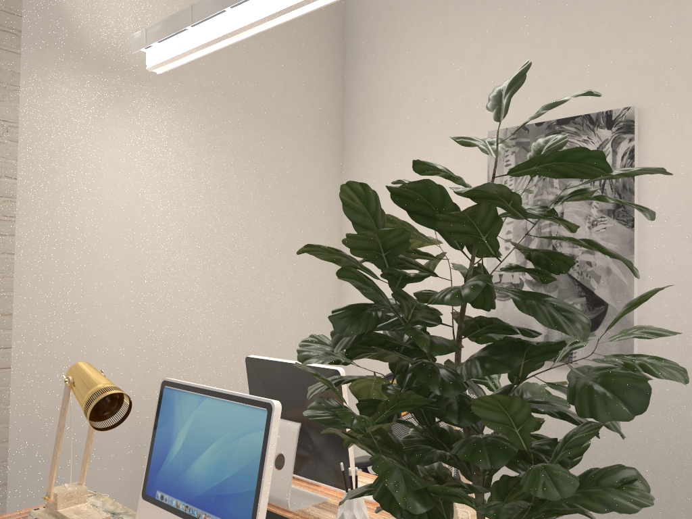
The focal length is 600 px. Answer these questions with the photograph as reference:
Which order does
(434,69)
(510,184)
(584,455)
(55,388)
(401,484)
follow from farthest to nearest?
(434,69), (510,184), (584,455), (55,388), (401,484)

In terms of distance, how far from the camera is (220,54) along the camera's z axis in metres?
3.21

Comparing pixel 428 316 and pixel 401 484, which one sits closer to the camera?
pixel 401 484

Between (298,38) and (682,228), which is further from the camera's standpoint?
(298,38)

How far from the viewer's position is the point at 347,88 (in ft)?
12.9

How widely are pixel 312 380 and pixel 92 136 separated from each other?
1.56 metres

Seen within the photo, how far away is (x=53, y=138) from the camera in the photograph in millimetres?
2557

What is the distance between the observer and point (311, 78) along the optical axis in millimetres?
3724

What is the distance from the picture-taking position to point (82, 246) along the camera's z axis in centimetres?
264

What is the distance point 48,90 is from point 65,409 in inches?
57.5

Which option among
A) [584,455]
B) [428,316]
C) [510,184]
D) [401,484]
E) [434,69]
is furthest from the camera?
[434,69]

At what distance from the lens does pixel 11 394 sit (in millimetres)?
2425

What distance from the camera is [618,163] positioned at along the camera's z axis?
2.73 m

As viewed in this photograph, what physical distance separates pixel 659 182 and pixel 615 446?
1212 millimetres

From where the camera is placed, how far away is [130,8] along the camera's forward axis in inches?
111

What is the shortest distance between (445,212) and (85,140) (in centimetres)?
235

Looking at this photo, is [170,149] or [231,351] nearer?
[170,149]

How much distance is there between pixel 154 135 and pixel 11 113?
0.64m

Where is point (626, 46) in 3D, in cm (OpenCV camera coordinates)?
(130, -103, 277)

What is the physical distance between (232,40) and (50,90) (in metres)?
0.90

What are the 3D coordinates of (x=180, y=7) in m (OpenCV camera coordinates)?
(-0.84, -1.32, 3.02)

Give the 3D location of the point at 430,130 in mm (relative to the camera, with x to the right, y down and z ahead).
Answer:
(492, -801, 3479)

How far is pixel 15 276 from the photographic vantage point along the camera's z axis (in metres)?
2.44
